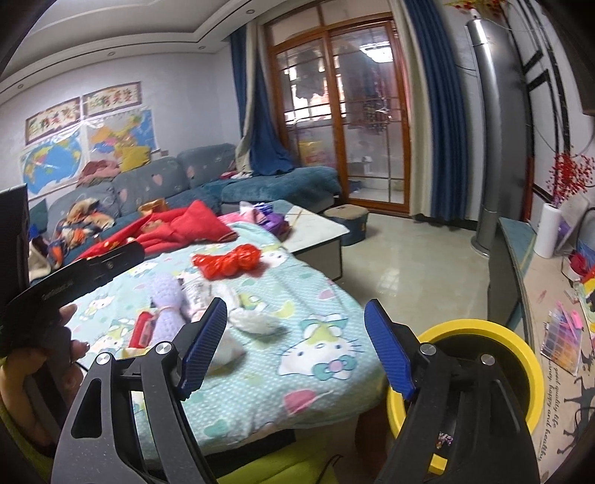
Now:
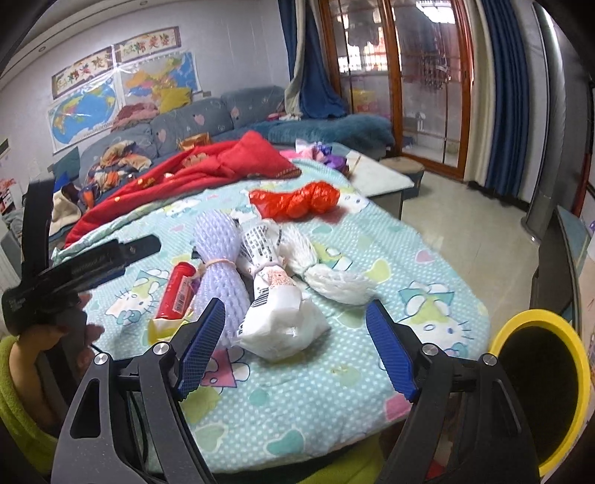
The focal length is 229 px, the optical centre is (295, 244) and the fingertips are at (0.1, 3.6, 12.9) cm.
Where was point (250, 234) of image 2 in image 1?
[189, 289]
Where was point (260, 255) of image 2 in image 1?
[195, 303]
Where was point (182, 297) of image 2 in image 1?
[145, 336]
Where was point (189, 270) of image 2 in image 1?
[149, 316]
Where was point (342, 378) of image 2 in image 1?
[250, 381]
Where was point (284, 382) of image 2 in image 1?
[213, 387]
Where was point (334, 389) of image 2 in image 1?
[245, 389]
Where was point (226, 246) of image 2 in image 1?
[172, 297]
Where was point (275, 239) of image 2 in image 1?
[207, 292]
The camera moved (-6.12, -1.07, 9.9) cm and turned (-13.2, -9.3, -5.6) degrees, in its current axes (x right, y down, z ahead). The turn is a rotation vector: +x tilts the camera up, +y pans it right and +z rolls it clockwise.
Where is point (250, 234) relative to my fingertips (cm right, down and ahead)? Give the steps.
Same point in image 1: (189, 289)
Lens distortion: too large to triangulate
Depth ≈ 25.8 cm
Right of the camera = (x − centre x) × depth / focal length = (250 − 295) × 25.8 / 229 = -5.1 cm
Down from the camera = (y − centre y) × depth / focal length = (234 − 244) × 25.8 / 229 = -1.1 cm
From the fingertips = (right, down, depth) − fingertips = (-5.1, -1.1, 25.8) − (0.1, 3.6, 12.9) = (-5.2, -4.7, 12.9) cm
Between the fingers? no
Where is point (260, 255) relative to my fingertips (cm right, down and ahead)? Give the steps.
Same point in image 1: (195, 303)
Lens distortion: too large to triangulate
Depth ≈ 23.1 cm
Right of the camera = (x − centre x) × depth / focal length = (260 − 295) × 23.1 / 229 = -3.5 cm
Down from the camera = (y − centre y) × depth / focal length = (255 − 244) × 23.1 / 229 = 1.1 cm
From the fingertips = (right, down, depth) − fingertips = (-3.5, 1.1, 23.1) − (0.1, 3.6, 12.9) = (-3.6, -2.5, 10.2) cm
Between the fingers? no
